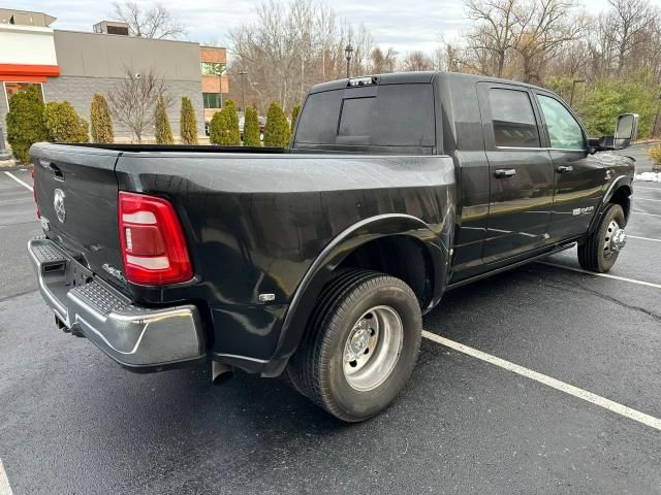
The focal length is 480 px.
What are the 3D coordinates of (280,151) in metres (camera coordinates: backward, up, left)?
(-4.25, 0.86, 0.45)

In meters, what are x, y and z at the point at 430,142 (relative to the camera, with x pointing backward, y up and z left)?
(-3.17, 0.70, -0.67)

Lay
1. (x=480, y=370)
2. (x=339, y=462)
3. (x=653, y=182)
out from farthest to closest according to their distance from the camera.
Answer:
1. (x=653, y=182)
2. (x=480, y=370)
3. (x=339, y=462)

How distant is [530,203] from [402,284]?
1730 millimetres

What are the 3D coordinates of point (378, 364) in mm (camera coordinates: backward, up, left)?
(-2822, -696, -285)

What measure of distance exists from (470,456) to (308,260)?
128cm

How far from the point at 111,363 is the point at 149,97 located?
1950 centimetres

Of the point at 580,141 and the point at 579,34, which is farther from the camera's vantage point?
the point at 579,34

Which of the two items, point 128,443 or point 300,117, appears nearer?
point 128,443

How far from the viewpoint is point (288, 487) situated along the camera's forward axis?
2.19 meters

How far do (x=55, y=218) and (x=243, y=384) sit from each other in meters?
1.53

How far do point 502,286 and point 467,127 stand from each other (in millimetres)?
2295

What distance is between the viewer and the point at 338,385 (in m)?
2.44

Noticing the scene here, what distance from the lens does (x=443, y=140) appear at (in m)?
3.13

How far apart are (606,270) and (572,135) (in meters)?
1.88

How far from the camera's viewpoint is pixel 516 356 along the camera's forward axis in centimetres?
345

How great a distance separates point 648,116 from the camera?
33.7 m

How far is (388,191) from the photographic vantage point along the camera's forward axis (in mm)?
2621

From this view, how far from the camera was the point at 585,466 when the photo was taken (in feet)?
7.59

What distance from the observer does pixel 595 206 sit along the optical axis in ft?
15.8

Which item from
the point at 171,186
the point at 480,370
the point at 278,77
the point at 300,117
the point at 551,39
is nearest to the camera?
the point at 171,186

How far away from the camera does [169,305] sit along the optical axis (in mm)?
2006

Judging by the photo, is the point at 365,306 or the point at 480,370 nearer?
the point at 365,306
